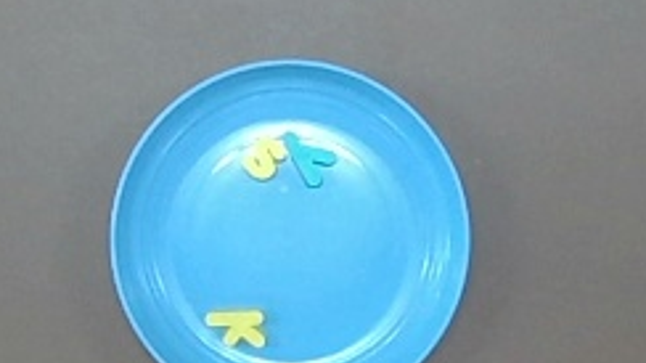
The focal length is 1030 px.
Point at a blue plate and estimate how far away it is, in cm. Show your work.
Position in the image: (289, 218)
Endpoints: (112, 239), (469, 239)
Span in pixels = 469 − 112 = 357 px
Real span ≈ 19.7 cm
Depth = focal length × real span ÷ span in pixels = 1030 × 19.7 ÷ 357 = 56.8 cm
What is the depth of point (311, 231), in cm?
58.3
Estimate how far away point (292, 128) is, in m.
0.574
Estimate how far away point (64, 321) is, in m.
0.590
